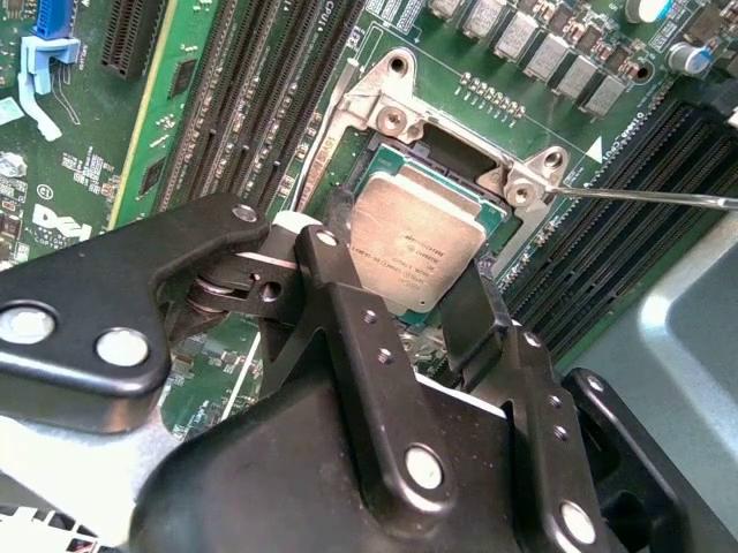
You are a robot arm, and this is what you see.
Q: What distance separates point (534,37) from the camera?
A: Approximately 4.6 inches.
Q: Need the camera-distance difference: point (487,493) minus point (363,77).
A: Around -2.3 inches, I think.
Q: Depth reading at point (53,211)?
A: 5.9 inches from the camera.
